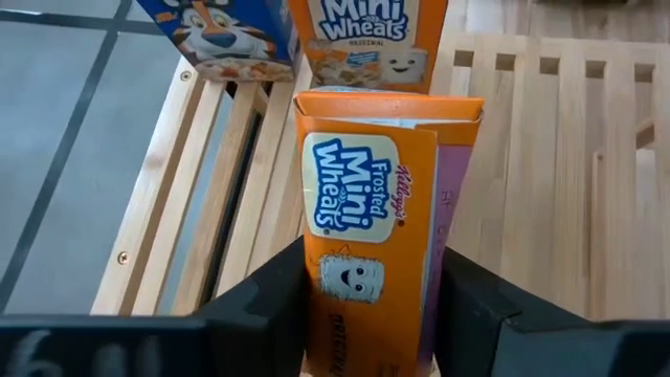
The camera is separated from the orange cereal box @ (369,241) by 0.07 m.
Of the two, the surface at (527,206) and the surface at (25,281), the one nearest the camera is the surface at (527,206).
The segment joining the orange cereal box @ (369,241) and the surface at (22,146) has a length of 2.09 m.
